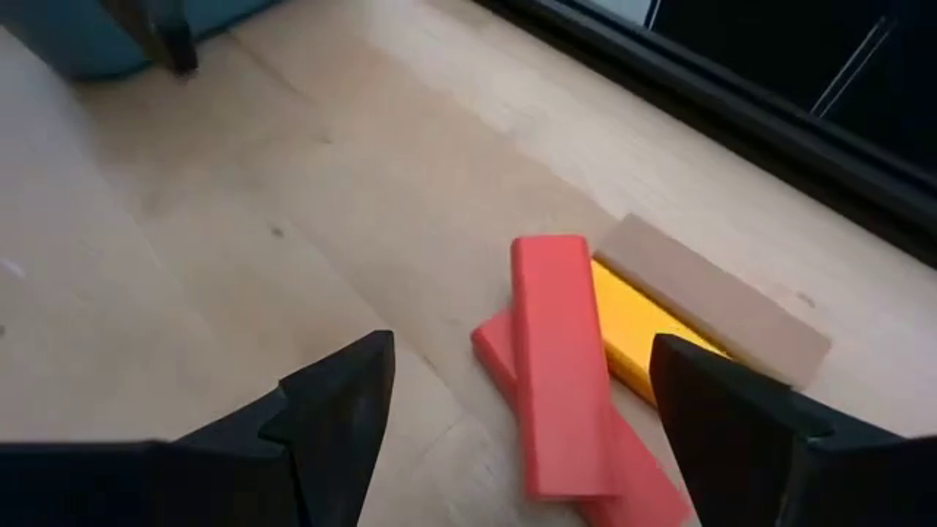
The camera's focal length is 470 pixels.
> What's the end-to-end length of the red block at x=564, y=394? (in centimeters) Format: JSON
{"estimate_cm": 7.4}
> Give me the width of the red block at x=564, y=394, please. (in centimeters) Format: JSON
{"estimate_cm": 2.4}
